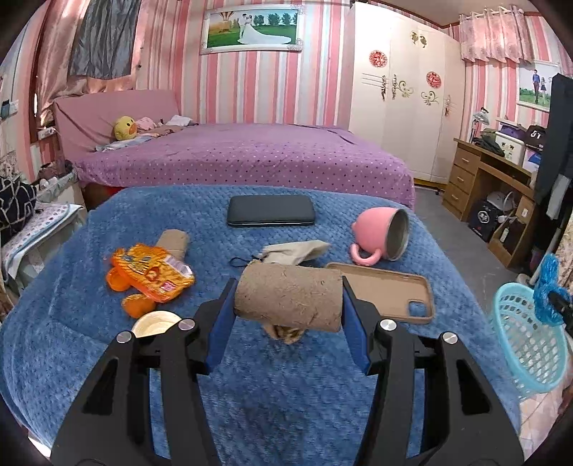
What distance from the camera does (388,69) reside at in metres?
1.741

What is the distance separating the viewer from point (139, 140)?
1419mm

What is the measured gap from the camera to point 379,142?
217.3 centimetres

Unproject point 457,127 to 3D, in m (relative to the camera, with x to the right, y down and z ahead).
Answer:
(2.163, -1.277, 1.955)

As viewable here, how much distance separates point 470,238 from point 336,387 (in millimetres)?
1915

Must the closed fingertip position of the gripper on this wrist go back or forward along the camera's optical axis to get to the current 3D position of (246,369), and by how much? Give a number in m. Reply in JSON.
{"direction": "forward", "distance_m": 0.035}

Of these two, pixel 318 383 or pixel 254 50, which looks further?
pixel 254 50

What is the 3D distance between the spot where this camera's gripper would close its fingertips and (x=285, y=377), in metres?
0.100

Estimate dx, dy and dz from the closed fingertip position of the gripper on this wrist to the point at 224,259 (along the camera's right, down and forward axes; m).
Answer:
(-0.085, 0.009, 0.165)

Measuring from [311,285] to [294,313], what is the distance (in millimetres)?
16

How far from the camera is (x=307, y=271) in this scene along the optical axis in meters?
0.118

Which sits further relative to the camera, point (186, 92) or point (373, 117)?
point (186, 92)

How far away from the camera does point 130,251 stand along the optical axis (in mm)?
270

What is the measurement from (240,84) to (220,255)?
2854 millimetres

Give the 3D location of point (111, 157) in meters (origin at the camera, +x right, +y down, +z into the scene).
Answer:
(-1.069, -0.430, 0.986)

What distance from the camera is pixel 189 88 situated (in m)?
2.360

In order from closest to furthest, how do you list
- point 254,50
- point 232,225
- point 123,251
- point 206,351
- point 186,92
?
point 206,351, point 123,251, point 232,225, point 254,50, point 186,92

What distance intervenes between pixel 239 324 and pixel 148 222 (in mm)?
275

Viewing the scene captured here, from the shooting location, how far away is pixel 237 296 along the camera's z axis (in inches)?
4.20

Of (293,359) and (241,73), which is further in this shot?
(241,73)

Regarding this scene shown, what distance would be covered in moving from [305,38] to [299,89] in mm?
743

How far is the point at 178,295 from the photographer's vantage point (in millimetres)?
231

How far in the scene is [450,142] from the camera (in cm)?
206.1

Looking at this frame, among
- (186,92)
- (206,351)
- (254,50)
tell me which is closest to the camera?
(206,351)

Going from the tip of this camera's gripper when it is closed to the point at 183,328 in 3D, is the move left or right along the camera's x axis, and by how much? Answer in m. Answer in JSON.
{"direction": "left", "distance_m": 0.037}

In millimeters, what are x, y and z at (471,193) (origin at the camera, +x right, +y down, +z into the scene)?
(1697, -317, 1482)

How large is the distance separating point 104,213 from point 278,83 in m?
2.727
